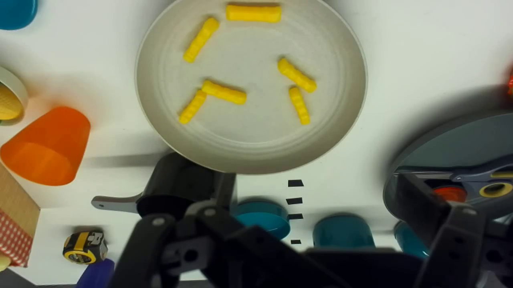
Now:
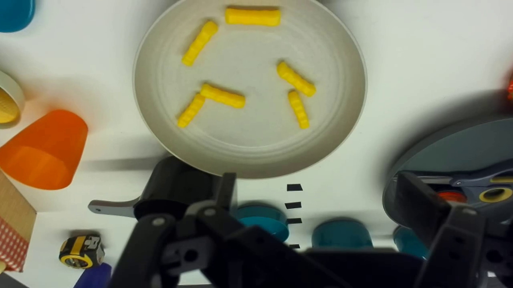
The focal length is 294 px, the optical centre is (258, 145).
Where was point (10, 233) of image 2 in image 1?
[14, 229]
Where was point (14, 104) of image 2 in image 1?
[18, 101]
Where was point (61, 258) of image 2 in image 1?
[64, 254]
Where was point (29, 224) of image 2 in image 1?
[33, 220]
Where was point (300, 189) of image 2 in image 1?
[301, 184]
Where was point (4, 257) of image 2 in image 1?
[8, 253]
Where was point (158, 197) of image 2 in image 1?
[160, 193]
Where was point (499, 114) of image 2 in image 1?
[500, 109]
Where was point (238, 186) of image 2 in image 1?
[238, 184]
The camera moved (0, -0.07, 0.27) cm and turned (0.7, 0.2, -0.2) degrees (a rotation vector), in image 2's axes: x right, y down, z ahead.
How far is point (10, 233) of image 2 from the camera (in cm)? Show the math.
Same point in image 1: (14, 229)
Lens distortion: small
With the camera's turn undone = (14, 229) rotated by (-0.7, -0.2, 0.2) degrees = (11, 232)
Shift in x = 11 - 10 = 1 px, too small to triangulate
Depth ~ 45.6 cm
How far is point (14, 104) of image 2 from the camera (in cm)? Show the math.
Same point in image 1: (18, 101)
Lens distortion: small
With the camera's turn undone = (18, 101) rotated by (-0.7, -0.2, 0.2) degrees = (17, 104)
Shift in x = 17 - 14 = 3 px, too small to triangulate
Depth ~ 33.6 cm
